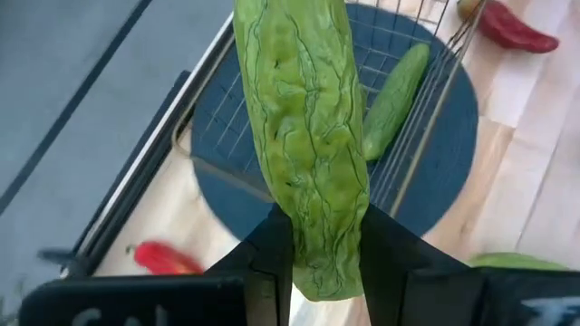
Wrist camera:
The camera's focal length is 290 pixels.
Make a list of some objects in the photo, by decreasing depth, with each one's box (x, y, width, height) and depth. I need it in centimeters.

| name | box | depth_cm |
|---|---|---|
| dark blue round placemat | [191, 5, 287, 234] | 42.5 |
| metal wire basket | [173, 0, 313, 217] | 42.2 |
| red chili pepper | [458, 0, 101, 53] | 36.0 |
| red chili pepper | [134, 241, 69, 34] | 36.0 |
| green vegetable | [362, 43, 68, 117] | 35.0 |
| green vegetable | [468, 253, 100, 17] | 28.6 |
| green vegetable | [233, 0, 136, 301] | 8.3 |

